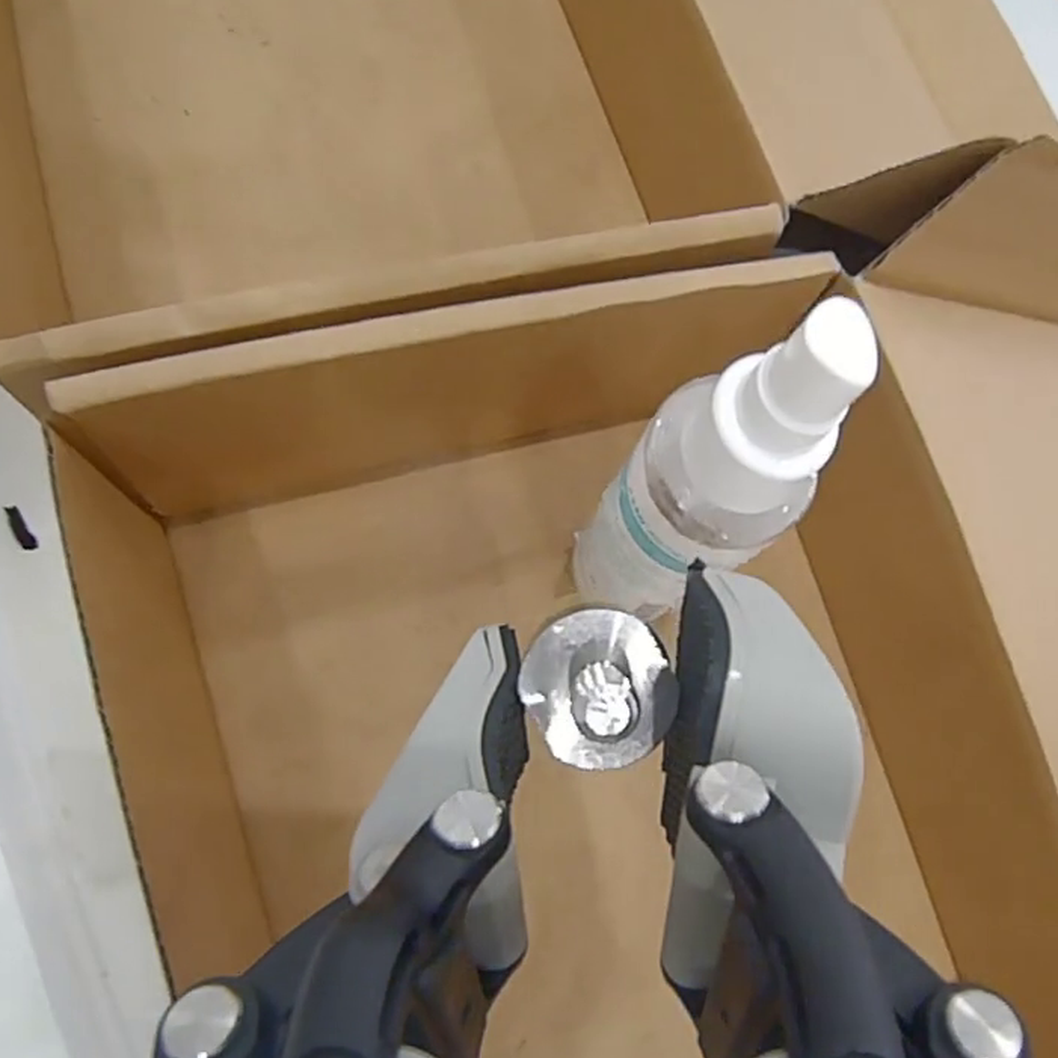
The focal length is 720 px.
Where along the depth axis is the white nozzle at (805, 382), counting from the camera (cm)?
11.9cm.

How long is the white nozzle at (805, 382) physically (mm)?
32mm end to end.

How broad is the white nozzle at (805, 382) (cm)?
1.7cm or so.

